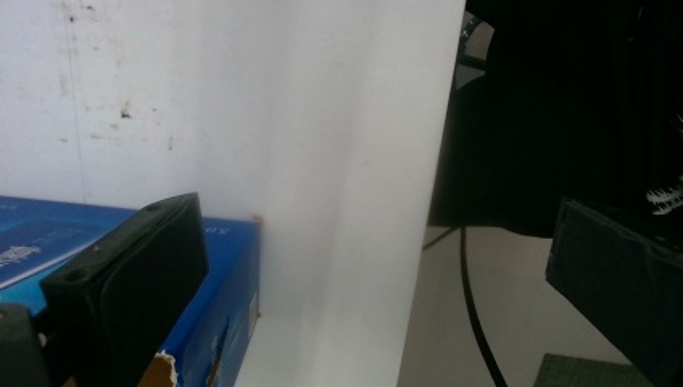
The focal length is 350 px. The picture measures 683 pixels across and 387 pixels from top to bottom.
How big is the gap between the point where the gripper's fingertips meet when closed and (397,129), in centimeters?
18.5

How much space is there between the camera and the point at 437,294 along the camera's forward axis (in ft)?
3.483

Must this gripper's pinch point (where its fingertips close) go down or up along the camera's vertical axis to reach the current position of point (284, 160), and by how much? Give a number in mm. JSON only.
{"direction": "up", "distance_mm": 35}

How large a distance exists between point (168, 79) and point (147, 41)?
1.22 inches

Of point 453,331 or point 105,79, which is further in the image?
point 453,331

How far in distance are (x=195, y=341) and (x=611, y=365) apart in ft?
4.770

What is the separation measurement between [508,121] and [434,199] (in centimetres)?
12.2

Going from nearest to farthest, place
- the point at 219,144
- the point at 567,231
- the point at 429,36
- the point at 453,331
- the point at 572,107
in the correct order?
the point at 567,231, the point at 429,36, the point at 219,144, the point at 572,107, the point at 453,331

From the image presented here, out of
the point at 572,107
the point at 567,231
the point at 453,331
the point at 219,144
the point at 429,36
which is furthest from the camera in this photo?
the point at 453,331

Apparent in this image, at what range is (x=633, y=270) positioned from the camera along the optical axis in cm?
6.8

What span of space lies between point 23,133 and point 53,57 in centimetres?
6.9

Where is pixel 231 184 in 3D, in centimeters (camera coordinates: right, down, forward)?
(-9.4, -0.8, 29.6)

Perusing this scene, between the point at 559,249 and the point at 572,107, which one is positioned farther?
the point at 572,107

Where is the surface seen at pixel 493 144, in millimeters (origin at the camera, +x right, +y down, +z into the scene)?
(174, -57, 399)

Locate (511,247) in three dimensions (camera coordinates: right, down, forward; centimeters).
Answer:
(50.3, 15.9, 103.4)

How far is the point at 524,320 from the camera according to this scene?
3.614ft

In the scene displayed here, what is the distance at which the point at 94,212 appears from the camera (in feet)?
0.936

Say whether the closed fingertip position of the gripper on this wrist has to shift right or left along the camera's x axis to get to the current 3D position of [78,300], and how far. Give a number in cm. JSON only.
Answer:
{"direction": "left", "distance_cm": 5.1}

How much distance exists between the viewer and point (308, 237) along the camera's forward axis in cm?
30.9

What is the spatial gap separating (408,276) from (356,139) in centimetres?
13.4

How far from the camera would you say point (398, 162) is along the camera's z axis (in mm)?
292

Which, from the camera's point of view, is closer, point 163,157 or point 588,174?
point 163,157

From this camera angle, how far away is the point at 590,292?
0.079 m

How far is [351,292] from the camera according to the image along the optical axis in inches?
12.75

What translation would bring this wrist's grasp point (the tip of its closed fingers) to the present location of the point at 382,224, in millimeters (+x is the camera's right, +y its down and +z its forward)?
(26, 20, 193)

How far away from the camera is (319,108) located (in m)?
0.280

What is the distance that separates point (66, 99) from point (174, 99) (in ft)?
0.285
